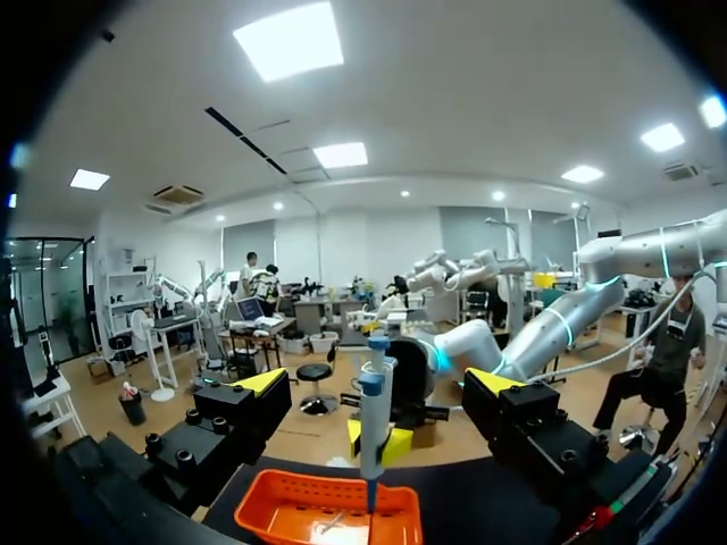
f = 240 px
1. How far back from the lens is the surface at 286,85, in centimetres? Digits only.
124.9
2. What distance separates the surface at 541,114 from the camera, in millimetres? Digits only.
1440
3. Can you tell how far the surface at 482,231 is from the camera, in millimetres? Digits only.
4865
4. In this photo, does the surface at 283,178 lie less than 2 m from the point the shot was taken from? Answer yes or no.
No.
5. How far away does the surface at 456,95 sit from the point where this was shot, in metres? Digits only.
1.486
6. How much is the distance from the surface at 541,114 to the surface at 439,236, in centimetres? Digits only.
337.6
